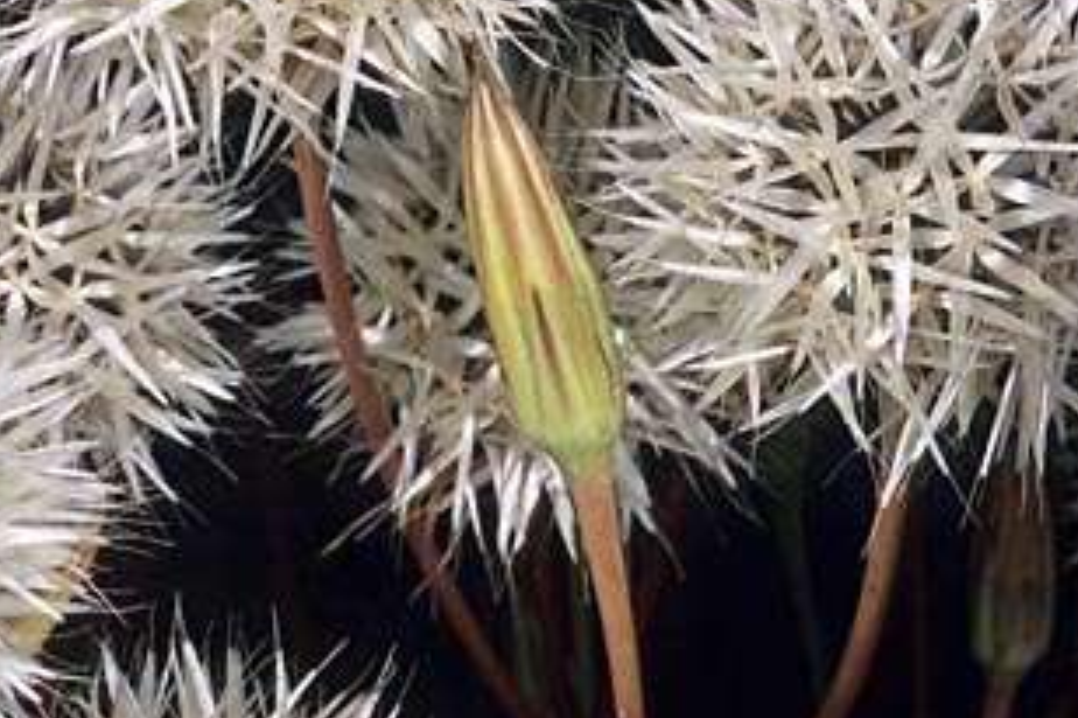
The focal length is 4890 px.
The longest visible dimension of the unopened flower bud @ (537,288) is 0.9 inches.
The distance between the lens and the unopened flower bud @ (537,288) is 11.1 inches.
